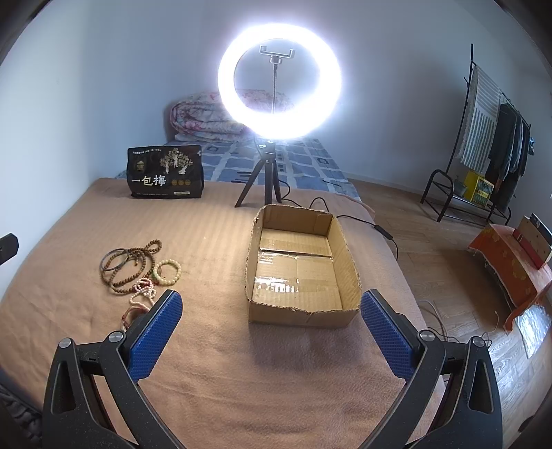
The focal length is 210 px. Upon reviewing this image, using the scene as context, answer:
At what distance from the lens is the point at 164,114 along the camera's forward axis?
1.01 m

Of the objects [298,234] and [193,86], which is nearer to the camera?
[298,234]

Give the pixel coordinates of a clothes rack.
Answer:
(483, 138)

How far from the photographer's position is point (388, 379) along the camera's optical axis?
22.7 cm

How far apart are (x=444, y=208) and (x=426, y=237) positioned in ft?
1.46

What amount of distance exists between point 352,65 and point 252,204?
153.8cm

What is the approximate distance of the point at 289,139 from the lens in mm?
1367

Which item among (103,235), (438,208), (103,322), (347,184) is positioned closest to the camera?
(103,322)

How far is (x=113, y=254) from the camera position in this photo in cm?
36.7

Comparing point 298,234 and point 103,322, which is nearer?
point 103,322

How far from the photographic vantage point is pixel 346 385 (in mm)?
226

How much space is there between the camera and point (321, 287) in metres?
0.37

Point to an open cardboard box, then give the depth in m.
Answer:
(300, 269), 0.402 m

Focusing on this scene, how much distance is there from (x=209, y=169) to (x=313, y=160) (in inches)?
21.73

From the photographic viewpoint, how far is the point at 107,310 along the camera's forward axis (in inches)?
10.43

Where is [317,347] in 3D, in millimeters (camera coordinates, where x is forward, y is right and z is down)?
(281, 70, 178)

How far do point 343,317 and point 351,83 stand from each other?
5.697 ft

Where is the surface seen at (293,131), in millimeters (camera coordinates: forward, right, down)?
(425, 48, -212)

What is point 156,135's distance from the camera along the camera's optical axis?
999mm
